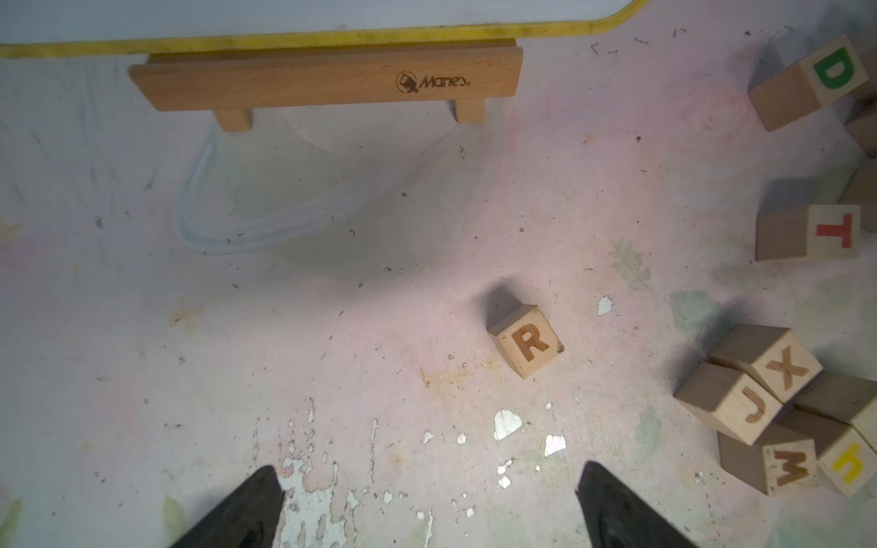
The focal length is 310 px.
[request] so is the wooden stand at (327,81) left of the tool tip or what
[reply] Yes.
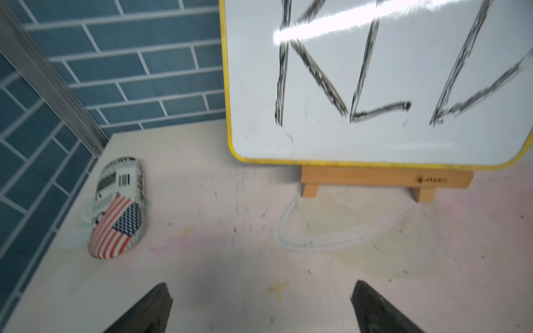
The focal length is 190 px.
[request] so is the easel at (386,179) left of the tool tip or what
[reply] No.
